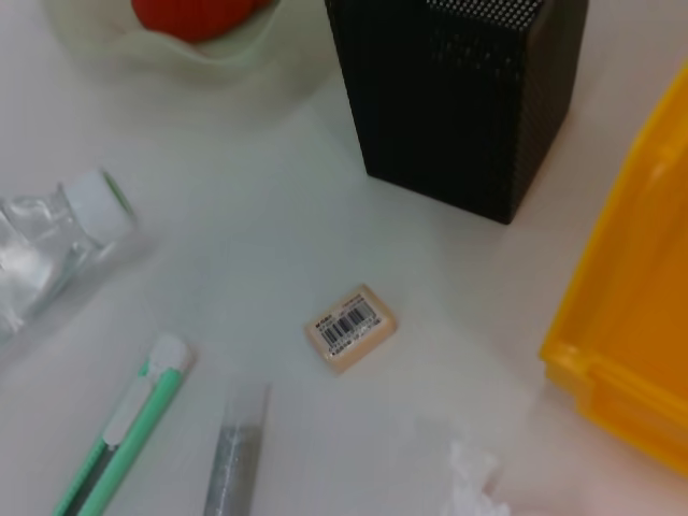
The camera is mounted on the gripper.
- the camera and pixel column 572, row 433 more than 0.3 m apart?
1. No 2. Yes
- 1
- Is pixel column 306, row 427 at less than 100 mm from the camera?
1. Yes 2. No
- 2
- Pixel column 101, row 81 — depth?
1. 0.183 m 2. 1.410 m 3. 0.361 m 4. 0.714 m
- 3
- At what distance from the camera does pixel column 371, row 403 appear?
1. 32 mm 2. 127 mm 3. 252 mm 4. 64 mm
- 3
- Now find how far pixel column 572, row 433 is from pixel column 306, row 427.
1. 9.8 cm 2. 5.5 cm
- 1
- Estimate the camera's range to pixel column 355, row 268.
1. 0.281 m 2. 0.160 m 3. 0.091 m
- 1
